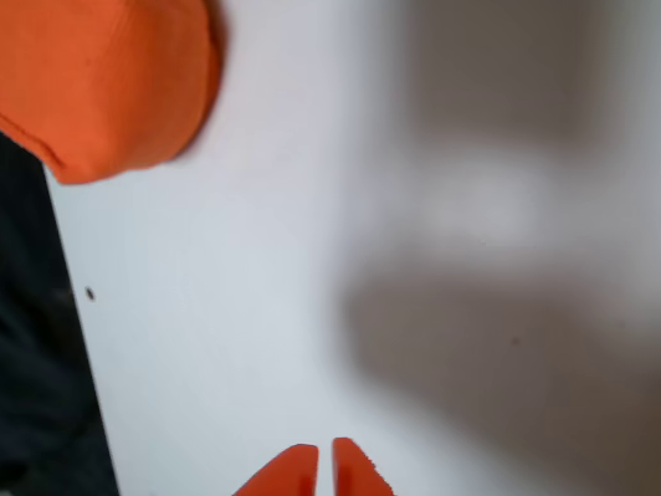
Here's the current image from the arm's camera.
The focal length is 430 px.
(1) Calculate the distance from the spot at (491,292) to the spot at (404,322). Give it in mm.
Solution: around 30mm
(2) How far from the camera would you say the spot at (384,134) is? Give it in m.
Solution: around 0.125m
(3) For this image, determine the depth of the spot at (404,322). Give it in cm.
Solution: around 14.4cm
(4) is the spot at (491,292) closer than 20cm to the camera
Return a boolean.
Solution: true
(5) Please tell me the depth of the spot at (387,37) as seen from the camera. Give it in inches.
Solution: around 4.5in
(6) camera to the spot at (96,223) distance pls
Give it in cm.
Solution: around 21.3cm
